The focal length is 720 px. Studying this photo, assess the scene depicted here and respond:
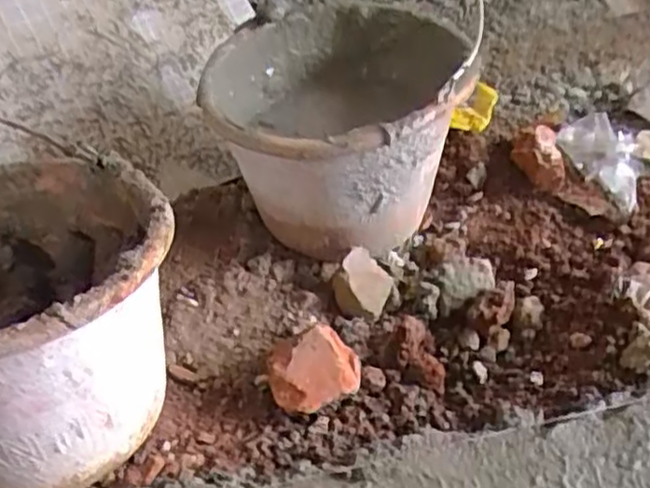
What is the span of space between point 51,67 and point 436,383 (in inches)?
23.15

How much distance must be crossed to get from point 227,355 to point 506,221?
1.152 feet

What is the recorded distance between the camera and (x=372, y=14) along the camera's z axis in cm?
83.7

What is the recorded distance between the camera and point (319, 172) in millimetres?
668

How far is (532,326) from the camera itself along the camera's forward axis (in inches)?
27.60

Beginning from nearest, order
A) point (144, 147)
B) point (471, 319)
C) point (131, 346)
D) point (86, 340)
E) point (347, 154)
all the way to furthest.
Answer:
1. point (86, 340)
2. point (131, 346)
3. point (347, 154)
4. point (471, 319)
5. point (144, 147)

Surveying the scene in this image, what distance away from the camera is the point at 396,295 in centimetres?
74.6

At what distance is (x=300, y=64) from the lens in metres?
0.847

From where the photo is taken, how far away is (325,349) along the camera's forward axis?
2.125 ft

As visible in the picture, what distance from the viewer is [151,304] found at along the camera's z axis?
21.63 inches

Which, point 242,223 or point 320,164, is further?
point 242,223

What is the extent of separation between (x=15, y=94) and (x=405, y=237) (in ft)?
1.592

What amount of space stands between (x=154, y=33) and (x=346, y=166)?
0.410 m

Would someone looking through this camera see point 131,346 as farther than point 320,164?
No

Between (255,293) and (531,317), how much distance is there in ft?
0.914

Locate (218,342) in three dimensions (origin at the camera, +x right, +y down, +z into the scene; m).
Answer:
(-0.104, 0.097, 0.707)

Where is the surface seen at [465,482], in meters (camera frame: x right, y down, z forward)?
(0.101, 0.171, 0.517)

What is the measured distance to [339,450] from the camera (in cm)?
59.6

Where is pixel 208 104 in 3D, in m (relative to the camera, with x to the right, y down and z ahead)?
(-0.110, -0.131, 0.675)

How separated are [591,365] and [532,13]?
726 millimetres

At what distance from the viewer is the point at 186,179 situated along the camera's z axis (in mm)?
877

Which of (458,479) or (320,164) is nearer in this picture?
(458,479)

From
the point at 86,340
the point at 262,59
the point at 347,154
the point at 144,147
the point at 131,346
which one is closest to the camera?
the point at 86,340
